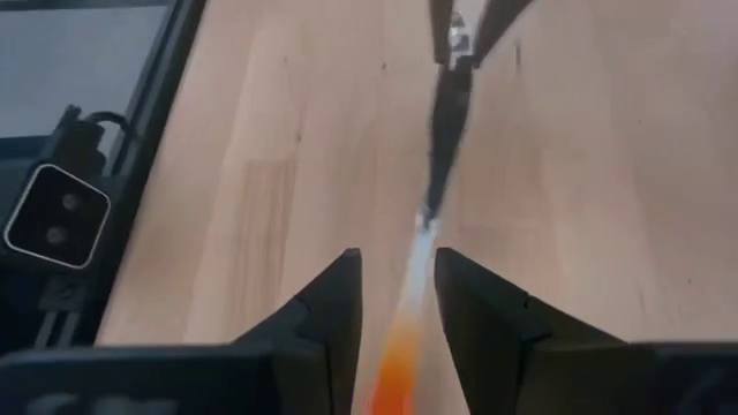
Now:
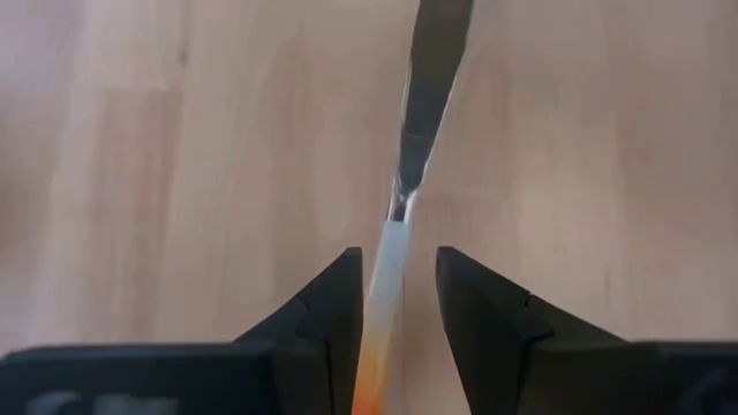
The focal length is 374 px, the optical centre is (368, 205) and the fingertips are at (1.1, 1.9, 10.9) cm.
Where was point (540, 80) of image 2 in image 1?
[561, 143]
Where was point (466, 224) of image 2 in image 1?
[508, 249]
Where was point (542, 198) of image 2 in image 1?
[573, 230]
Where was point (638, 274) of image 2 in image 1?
[668, 291]
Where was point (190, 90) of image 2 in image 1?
[302, 158]
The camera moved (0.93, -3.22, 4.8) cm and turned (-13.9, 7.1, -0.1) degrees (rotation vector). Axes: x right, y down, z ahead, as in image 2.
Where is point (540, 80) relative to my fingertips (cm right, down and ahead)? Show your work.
Match in image 1: (561, 143)
Lens distortion: small
Corrected for the turn = (561, 143) rotated by (13.9, -7.1, 0.1) degrees = (517, 51)
Shift in y = 51 − 80 = -29 px
Pixels from centre = 51 − 205 = -154 px
Depth = (focal length × move down − pixels from centre × move ahead) ÷ shift = (374 × (-3.22) − (-154) × 4.8) ÷ (-29) = (-1204.28 − (-739.2)) ÷ (-29) = -465.08 ÷ (-29) = 16.0 cm
Right of the camera = (x − centre x) × depth ÷ focal length = (540 − 368) × 16.0 ÷ 374 = 7.4 cm
Down from the camera = (y − centre y) × depth ÷ focal length = (80 − 205) × 16.0 ÷ 374 = -5.3 cm
From the fingertips = (right, down, depth) − fingertips = (7.4, -5.3, 16.0) − (1.1, 1.9, 10.9) = (6.3, -7.2, 5.1) cm
Between the fingers? no
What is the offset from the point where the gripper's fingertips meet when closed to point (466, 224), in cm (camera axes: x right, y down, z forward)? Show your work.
Match in image 1: (508, 249)
Lens distortion: small
Corrected for the turn = (508, 249) rotated by (13.9, -7.1, 0.1) degrees = (457, 158)
Shift in y = 158 − 224 = -66 px
Pixels from centre = 158 − 205 = -47 px
Depth = (focal length × move down − pixels from centre × move ahead) ÷ shift = (374 × (-3.22) − (-47) × 4.8) ÷ (-66) = (-1204.28 − (-225.6)) ÷ (-66) = -978.68 ÷ (-66) = 14.8 cm
Right of the camera = (x − centre x) × depth ÷ focal length = (466 − 368) × 14.8 ÷ 374 = 3.9 cm
Down from the camera = (y − centre y) × depth ÷ focal length = (224 − 205) × 14.8 ÷ 374 = 0.8 cm
From the fingertips = (right, down, depth) − fingertips = (3.9, 0.8, 14.8) − (1.1, 1.9, 10.9) = (2.8, -1.1, 3.9) cm
Between the fingers? no
